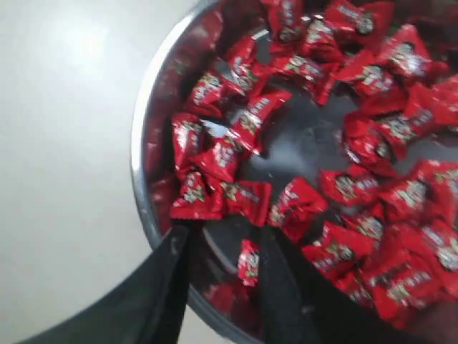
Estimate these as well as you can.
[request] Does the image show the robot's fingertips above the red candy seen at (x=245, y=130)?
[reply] no
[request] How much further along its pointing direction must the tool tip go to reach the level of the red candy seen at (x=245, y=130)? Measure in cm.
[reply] 12.5
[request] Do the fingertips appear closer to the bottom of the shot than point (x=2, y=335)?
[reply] no
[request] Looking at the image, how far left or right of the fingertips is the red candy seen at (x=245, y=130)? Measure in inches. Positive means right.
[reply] 0.5
